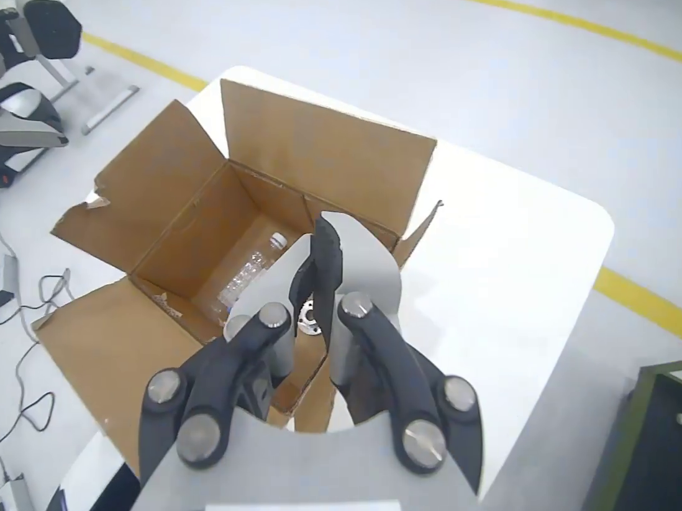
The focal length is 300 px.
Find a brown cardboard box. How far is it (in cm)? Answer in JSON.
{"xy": [184, 217], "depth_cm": 45.7}
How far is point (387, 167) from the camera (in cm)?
32.2
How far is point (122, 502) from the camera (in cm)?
67.1
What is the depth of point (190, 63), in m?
2.028
